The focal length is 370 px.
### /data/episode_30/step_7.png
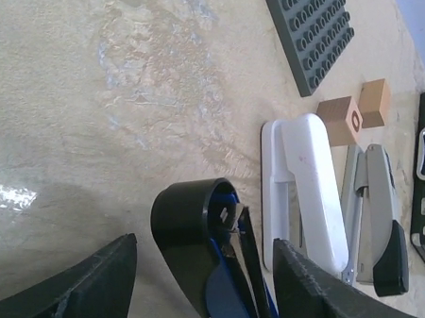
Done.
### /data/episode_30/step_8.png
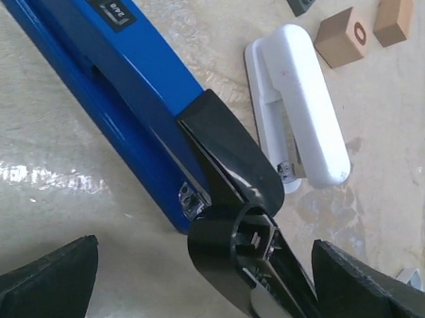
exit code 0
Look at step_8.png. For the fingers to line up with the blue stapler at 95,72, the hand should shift 0.049 meters left.
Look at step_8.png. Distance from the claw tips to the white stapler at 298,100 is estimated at 0.118 meters.
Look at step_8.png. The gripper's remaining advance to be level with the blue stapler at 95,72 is 0.069 meters.
